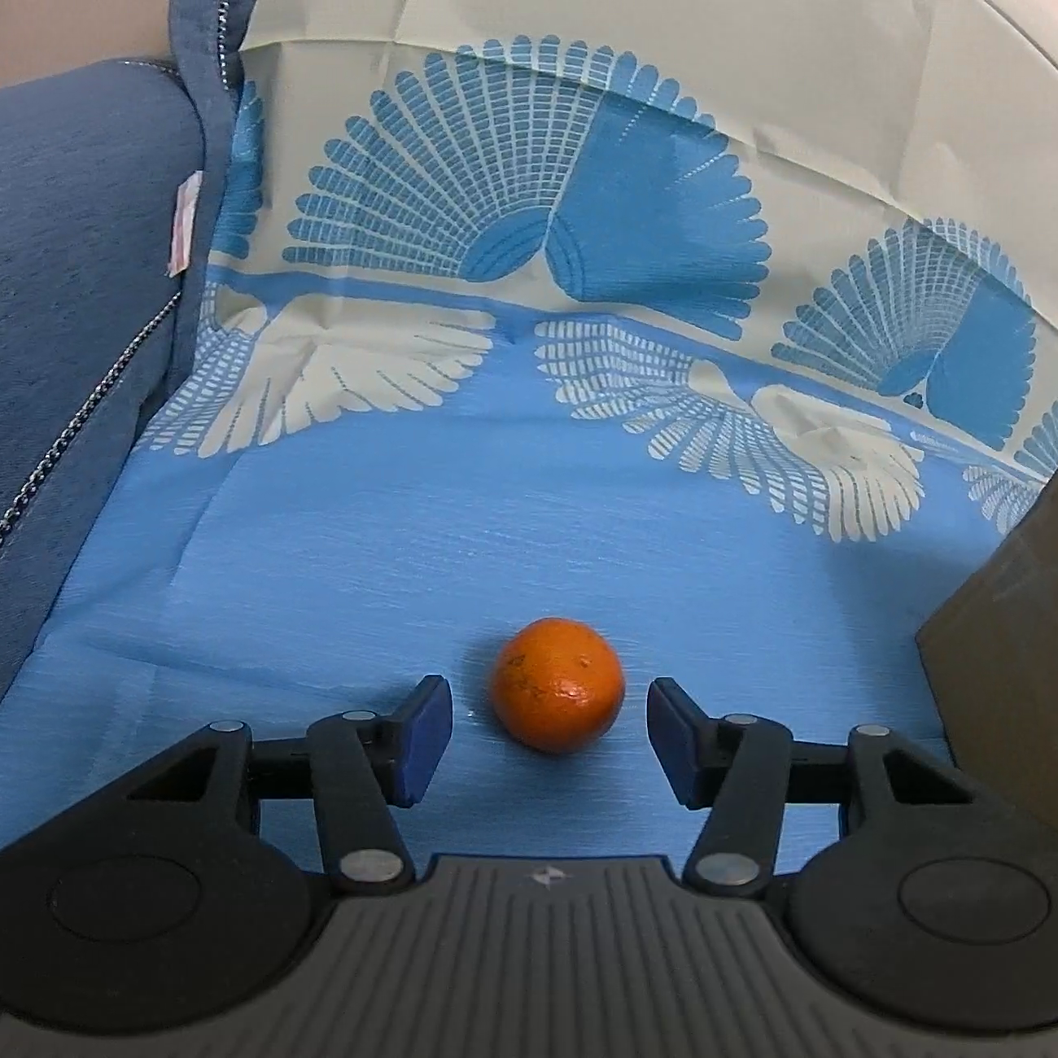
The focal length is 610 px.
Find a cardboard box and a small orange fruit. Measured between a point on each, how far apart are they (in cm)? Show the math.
Cardboard box: at (1047, 688), depth: about 17.0 cm
Small orange fruit: at (558, 677), depth: about 16.2 cm
Gap across the image: about 18.9 cm
Depth gap = 17.0 - 16.2 = 0.8 cm
Distance = sqrt(gap across the image^2 + depth gap^2) = sqrt(18.9^2 + 0.8^2) = 18.9 cm
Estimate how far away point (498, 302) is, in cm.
33.1
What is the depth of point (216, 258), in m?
0.276
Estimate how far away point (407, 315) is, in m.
0.323
